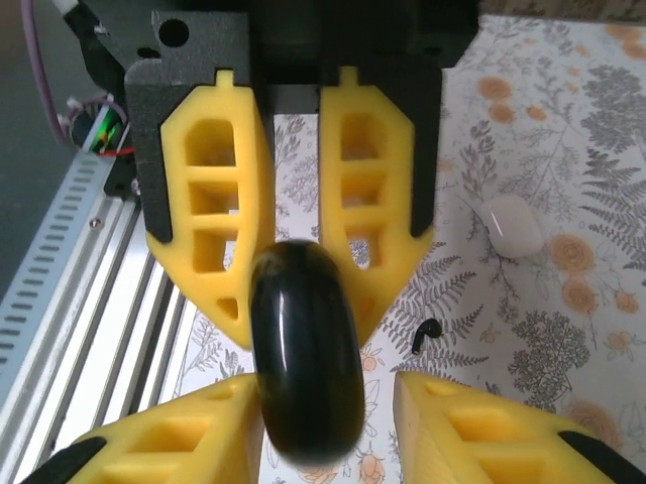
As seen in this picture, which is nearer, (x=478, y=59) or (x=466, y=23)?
(x=466, y=23)

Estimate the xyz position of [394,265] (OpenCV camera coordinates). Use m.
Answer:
(0.016, 0.006, 0.091)

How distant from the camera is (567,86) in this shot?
0.458 metres

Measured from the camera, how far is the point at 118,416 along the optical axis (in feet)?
0.941

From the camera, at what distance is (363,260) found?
0.347 meters

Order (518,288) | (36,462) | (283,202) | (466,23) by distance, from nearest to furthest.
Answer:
(466,23) → (36,462) → (518,288) → (283,202)

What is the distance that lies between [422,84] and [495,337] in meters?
0.284

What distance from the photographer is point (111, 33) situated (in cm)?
9.0

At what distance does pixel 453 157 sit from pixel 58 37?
510 mm

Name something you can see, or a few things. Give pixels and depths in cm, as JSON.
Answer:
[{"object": "black disc", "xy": [306, 353], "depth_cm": 7.2}]

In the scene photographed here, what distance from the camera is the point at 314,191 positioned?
15.10 inches

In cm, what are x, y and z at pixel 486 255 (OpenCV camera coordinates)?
(14.3, 1.2, 35.2)

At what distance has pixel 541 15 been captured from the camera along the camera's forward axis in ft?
1.942

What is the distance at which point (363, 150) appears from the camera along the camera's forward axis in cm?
9.5

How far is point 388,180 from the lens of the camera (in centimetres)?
8.6

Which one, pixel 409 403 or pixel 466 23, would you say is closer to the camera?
pixel 409 403

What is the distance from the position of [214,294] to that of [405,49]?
67 mm

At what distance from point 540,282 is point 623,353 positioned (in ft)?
0.260
